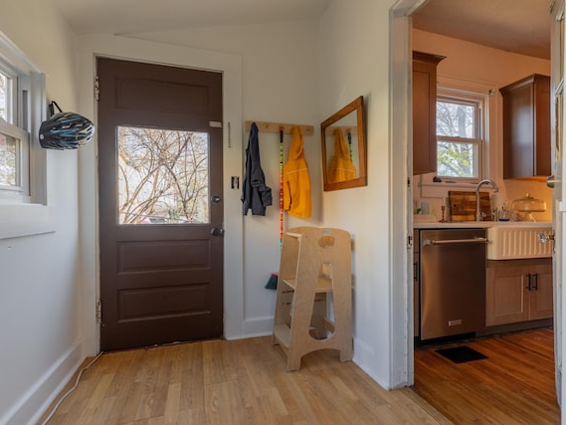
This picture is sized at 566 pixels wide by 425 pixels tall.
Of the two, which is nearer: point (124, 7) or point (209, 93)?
point (124, 7)

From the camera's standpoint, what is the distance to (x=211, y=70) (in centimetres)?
255

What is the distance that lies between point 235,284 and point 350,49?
200cm

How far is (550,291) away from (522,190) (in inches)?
41.9

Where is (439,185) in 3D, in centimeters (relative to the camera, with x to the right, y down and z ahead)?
(147, -25, 294)

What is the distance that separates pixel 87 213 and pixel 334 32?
233 cm

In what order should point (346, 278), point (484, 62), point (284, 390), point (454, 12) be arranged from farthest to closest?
point (484, 62) > point (454, 12) > point (346, 278) > point (284, 390)

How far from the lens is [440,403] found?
1692 mm

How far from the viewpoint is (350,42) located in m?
2.27

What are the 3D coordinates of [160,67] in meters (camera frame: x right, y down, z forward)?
(-0.94, -1.12, 2.46)

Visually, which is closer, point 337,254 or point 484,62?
point 337,254

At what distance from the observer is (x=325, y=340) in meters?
2.14

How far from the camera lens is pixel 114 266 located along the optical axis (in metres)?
2.39

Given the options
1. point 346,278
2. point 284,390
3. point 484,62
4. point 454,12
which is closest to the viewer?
point 284,390

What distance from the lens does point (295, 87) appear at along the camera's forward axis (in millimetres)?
2750

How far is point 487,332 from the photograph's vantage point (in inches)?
101

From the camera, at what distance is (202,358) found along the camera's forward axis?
2.26 meters

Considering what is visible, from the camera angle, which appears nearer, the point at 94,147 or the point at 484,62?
the point at 94,147

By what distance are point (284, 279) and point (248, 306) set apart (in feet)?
1.41

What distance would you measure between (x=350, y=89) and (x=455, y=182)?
1.50 meters

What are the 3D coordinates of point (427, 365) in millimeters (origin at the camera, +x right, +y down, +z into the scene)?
(983, 1042, 2124)

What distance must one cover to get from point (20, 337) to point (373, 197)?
200 centimetres

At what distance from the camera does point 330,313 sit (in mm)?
2628
